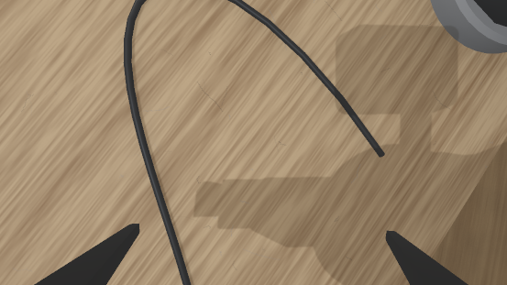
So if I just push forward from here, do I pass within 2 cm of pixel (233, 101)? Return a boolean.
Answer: false
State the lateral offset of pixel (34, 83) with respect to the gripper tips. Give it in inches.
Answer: left: 4.6 in
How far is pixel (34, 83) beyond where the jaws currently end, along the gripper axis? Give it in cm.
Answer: 5.4 cm
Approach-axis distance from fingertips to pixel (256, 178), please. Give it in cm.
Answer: 5.7 cm
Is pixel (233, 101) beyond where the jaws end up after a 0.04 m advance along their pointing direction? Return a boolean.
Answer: true
